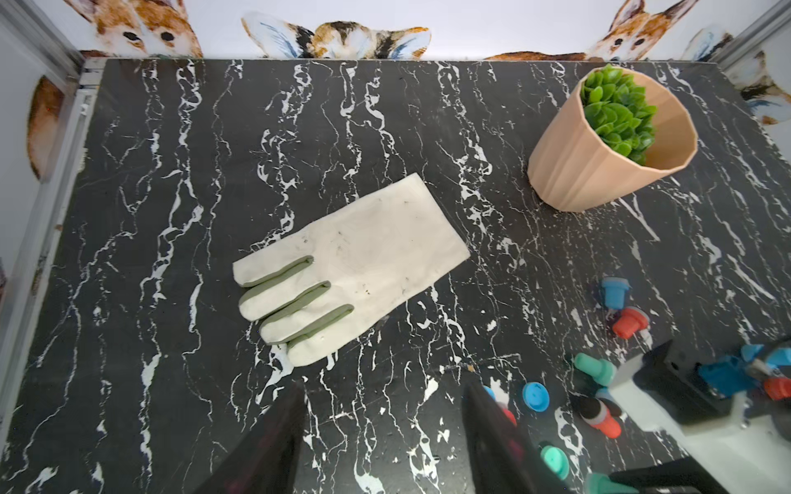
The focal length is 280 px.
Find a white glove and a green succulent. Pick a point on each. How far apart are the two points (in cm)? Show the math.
White glove: at (364, 251), depth ≈ 32.9 cm
Green succulent: at (615, 114), depth ≈ 29.2 cm
Difference in the image plane ≈ 30.2 cm
Depth difference = 32.9 - 29.2 = 3.7 cm
Straight-line distance = √(difference in the image plane² + depth difference²) = √(30.2² + 3.7²) = 30.4 cm
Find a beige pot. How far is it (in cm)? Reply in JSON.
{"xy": [590, 170], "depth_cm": 30.4}
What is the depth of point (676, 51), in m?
0.565
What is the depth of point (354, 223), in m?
0.340
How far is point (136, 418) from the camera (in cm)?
25.7
